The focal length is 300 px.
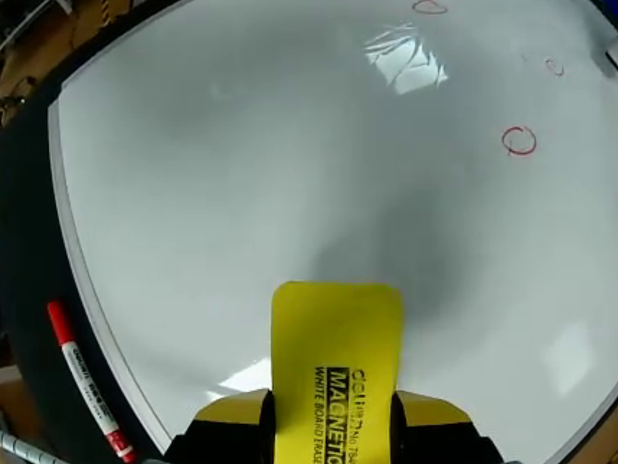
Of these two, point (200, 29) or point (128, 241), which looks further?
point (200, 29)

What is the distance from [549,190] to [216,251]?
25.4cm

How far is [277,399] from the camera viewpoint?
0.305 ft

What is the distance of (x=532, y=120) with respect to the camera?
0.199 metres

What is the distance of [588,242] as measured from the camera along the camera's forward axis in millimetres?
177

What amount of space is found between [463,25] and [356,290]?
29.0 centimetres

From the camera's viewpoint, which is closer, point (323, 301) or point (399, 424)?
point (399, 424)

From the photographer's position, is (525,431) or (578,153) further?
(578,153)

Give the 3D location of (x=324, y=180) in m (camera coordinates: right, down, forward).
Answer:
(0.010, -0.033, 0.193)

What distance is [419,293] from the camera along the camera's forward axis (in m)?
0.177

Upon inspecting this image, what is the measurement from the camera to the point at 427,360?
0.168 m

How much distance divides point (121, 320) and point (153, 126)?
14.8cm

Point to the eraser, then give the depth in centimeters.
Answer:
[333, 394], 9.2 centimeters

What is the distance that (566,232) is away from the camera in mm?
179

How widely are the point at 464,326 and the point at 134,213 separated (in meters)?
0.241

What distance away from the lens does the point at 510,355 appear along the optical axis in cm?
16.5

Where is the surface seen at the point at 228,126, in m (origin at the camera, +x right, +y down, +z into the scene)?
(-0.058, -0.076, 0.204)

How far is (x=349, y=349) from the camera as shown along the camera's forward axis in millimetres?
96
